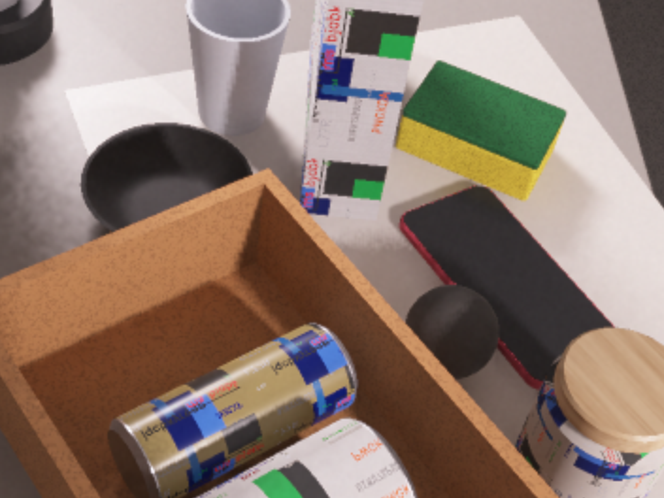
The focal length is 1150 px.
Pixel (129, 425) has a depth from the camera of 58.9 cm.
The camera is separated from the jar at (608, 423) by 57.5 cm.
The ball at (455, 329) has a depth from the camera of 65.9 cm.
Pixel (132, 385) is at a depth of 66.6 cm.
Pixel (464, 74) appears at a camera distance of 83.2 cm.
The camera sees pixel (351, 280) at a depth of 64.4 cm.
From the camera, pixel (625, 12) is more distant than pixel (448, 127) by 164.7 cm.
The depth of pixel (159, 381) is 67.0 cm.
